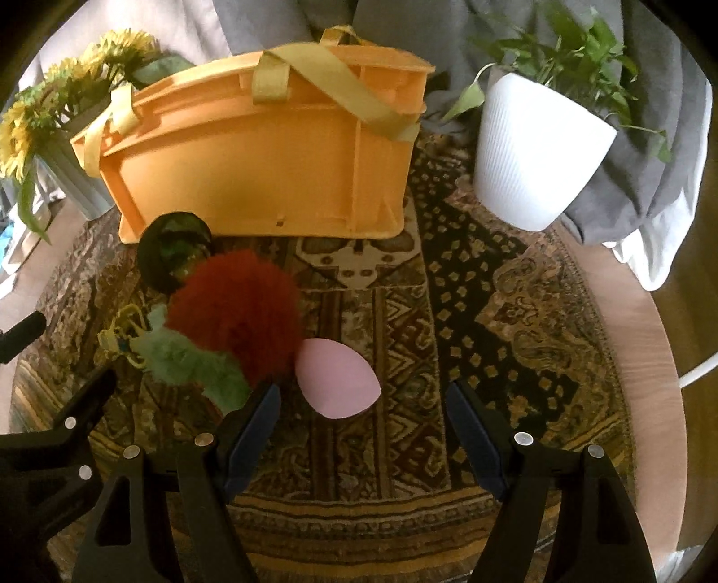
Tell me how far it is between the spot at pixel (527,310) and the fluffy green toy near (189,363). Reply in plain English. Straight-line distance, the spot at pixel (527,310) to the fluffy green toy near (189,363): 23.2 cm.
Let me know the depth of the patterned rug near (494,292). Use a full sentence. The patterned rug near (494,292) lies at roughly 20.7 cm from the camera.
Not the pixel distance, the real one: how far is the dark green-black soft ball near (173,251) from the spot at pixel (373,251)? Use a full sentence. From the dark green-black soft ball near (173,251) to the spot at pixel (373,251) it is 15.1 cm.
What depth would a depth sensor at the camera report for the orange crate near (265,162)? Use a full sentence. From the viewpoint of this photo, the orange crate near (265,162) is 16.5 cm away.
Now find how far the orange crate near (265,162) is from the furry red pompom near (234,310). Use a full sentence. A string stretched from the furry red pompom near (234,310) to the orange crate near (265,162) would measure 11.3 cm.
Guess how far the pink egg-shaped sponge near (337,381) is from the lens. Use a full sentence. Looking through the camera, the pink egg-shaped sponge near (337,381) is about 13.1 cm away.
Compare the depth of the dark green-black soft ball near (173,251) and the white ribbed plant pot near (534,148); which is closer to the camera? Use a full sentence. Checking the dark green-black soft ball near (173,251) against the white ribbed plant pot near (534,148), the one with less depth is the dark green-black soft ball.
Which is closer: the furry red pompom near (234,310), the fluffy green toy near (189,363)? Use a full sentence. Comparing how far the furry red pompom near (234,310) and the fluffy green toy near (189,363) are from the camera, the nearer is the fluffy green toy.
